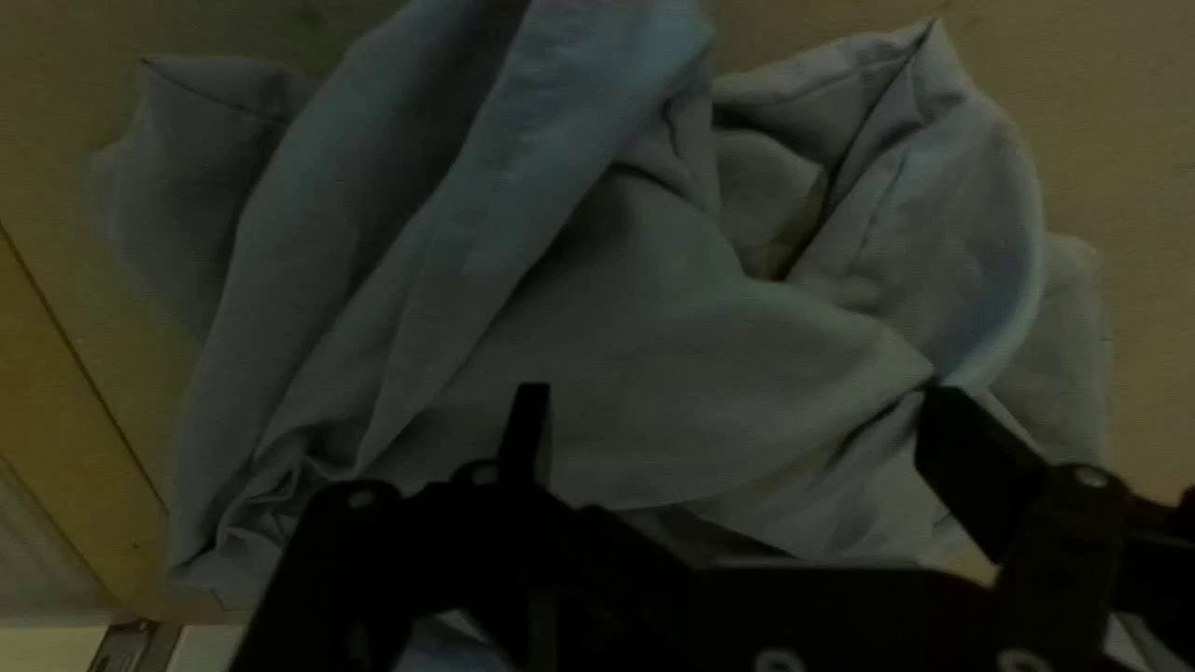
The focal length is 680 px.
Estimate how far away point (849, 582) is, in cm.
9.2
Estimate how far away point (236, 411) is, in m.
0.194
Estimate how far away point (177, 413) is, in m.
0.252
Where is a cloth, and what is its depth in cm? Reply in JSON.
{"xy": [815, 222], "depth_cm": 19.5}
